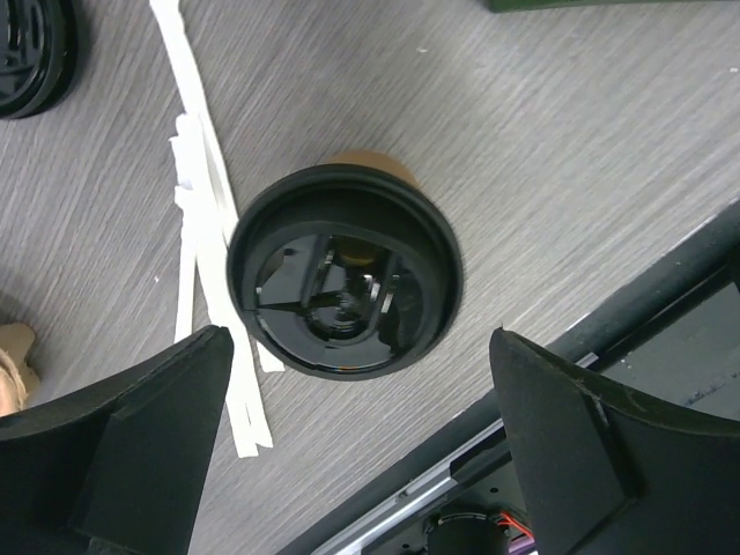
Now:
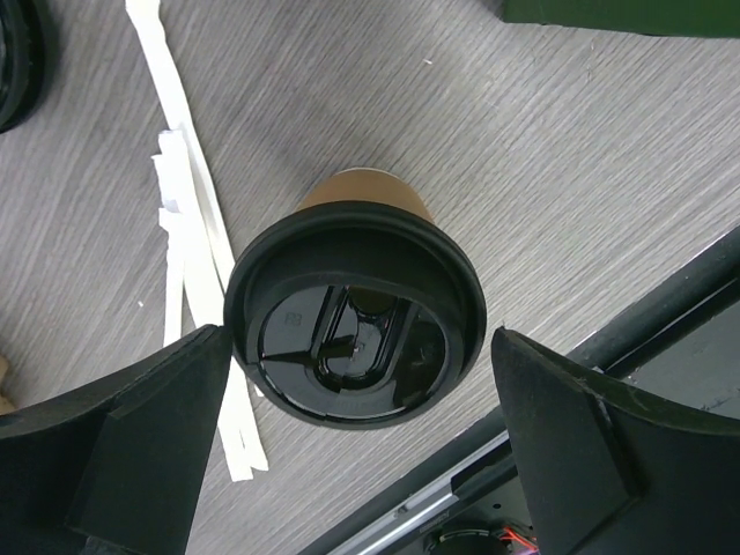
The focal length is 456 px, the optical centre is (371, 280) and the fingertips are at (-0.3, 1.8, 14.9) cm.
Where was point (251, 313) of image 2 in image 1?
[250, 261]
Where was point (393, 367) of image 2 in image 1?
[377, 317]
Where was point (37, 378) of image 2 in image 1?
[61, 350]
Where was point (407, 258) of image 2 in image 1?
[389, 212]
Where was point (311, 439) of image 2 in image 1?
[314, 418]
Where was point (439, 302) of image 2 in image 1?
[417, 252]
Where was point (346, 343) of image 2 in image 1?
[334, 296]
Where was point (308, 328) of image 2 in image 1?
[299, 278]
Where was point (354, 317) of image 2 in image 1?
[341, 273]
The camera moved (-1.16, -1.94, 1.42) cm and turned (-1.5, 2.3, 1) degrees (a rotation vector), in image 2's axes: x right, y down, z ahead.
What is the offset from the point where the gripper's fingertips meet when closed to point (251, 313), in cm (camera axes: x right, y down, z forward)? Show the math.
Same point in image 1: (250, 261)
Lens distortion: small
With the camera's turn undone = (250, 261) rotated by (1.5, -2.3, -1) degrees = (230, 251)
Parallax in y = 251 - 313 = -62 px
Pixels from centre = 251 - 280 = -29 px
Depth = (focal length * move down - pixels from centre * move ahead) / parallax = (456 * (-1.94) - (-29) * 1.42) / (-62) = (-884.64 - (-41.18)) / (-62) = -843.46 / (-62) = 13.6 cm
Right of the camera = (x - centre x) * depth / focal length = (251 - 371) * 13.6 / 456 = -3.6 cm
Down from the camera = (y - centre y) * depth / focal length = (313 - 280) * 13.6 / 456 = 1.0 cm
From the fingertips = (right, down, depth) - fingertips = (-3.6, 1.0, 13.6) - (-0.3, 1.8, 14.9) = (-3.3, -0.8, -1.3) cm
If I closed now, would that point be between the fingertips? maybe
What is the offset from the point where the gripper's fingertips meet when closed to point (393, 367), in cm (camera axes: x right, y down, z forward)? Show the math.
Same point in image 1: (377, 317)
Lens distortion: small
With the camera's turn undone = (377, 317) rotated by (1.5, -2.3, -1) degrees = (359, 305)
Parallax in y = 305 - 367 = -62 px
Pixels from centre = 305 - 280 = 25 px
Depth = (focal length * move down - pixels from centre * move ahead) / parallax = (456 * (-1.94) - 25 * 1.42) / (-62) = (-884.64 - 35.5) / (-62) = -920.14 / (-62) = 14.8 cm
Right of the camera = (x - centre x) * depth / focal length = (393 - 371) * 14.8 / 456 = 0.7 cm
Down from the camera = (y - centre y) * depth / focal length = (367 - 280) * 14.8 / 456 = 2.8 cm
From the fingertips = (right, down, depth) - fingertips = (0.7, 2.8, 14.8) - (-0.3, 1.8, 14.9) = (1.0, 1.0, -0.1) cm
If I closed now, would that point be between the fingertips? yes
